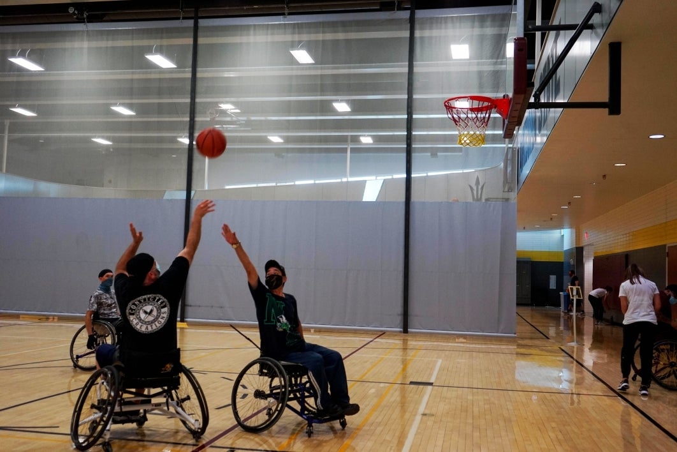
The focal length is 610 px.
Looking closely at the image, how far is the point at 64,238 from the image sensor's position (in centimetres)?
1484

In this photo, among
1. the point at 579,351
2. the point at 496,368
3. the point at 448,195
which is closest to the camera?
the point at 496,368

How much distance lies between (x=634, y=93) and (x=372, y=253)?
7.67 metres

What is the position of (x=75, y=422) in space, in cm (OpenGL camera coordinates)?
(-181, -135, -423)

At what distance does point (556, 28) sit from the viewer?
629 cm

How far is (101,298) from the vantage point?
7777mm

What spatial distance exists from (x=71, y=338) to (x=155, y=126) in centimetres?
571

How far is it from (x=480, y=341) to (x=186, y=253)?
9.02m

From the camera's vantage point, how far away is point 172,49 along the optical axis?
49.5 ft

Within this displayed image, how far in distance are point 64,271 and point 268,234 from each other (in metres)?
5.09

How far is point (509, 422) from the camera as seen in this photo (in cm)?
554

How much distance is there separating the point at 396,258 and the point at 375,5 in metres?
5.92

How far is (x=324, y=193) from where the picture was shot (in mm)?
14102

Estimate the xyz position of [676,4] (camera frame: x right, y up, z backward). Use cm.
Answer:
(260, 170, -472)

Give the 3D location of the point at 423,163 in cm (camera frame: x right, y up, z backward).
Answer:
(189, 139, -1362)

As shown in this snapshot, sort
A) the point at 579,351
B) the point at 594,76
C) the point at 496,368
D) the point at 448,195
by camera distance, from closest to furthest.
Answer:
the point at 594,76 → the point at 496,368 → the point at 579,351 → the point at 448,195

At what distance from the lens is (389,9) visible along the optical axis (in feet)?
46.8

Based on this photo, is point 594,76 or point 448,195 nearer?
point 594,76

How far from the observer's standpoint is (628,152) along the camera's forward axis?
971 centimetres

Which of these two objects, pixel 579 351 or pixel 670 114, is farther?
pixel 579 351

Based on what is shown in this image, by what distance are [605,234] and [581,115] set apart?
11.9 m

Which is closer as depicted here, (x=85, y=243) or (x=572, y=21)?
(x=572, y=21)

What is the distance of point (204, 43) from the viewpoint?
14.9m
